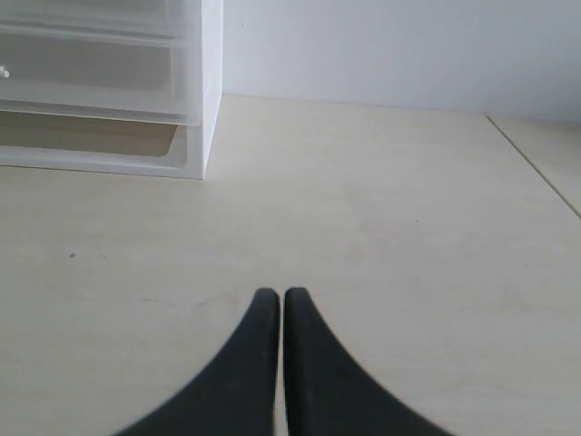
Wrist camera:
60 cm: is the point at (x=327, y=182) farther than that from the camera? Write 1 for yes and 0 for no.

0

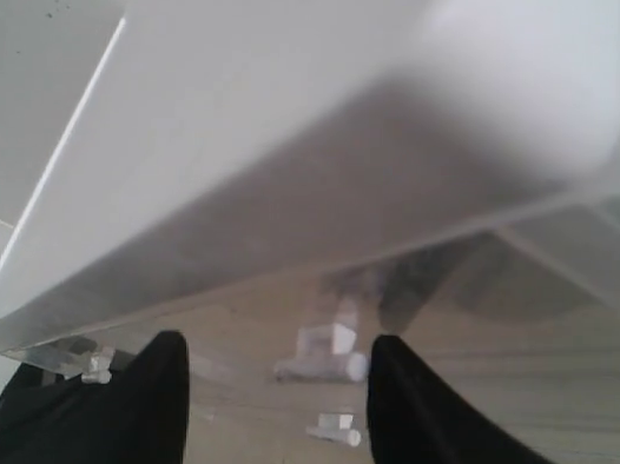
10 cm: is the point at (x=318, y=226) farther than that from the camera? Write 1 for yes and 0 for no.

0

